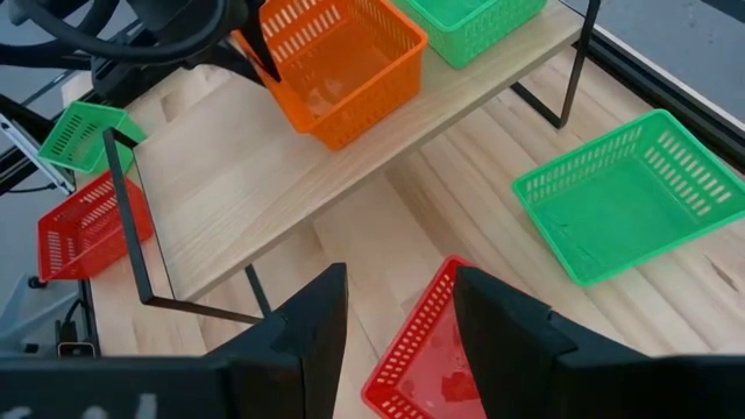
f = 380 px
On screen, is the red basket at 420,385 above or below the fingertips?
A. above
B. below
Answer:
B.
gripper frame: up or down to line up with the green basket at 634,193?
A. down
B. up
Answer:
A.
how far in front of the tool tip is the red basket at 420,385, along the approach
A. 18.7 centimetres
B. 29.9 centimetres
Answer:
A.
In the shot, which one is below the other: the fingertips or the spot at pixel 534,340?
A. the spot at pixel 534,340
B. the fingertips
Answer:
A.
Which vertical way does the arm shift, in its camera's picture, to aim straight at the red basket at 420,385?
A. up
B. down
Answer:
B.
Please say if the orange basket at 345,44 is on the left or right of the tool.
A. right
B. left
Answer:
B.
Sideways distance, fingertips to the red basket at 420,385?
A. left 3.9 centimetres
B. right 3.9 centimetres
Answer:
B.
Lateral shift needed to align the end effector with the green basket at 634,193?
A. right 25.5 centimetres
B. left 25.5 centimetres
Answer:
A.
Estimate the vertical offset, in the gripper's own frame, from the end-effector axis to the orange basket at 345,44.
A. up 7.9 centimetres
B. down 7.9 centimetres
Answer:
A.
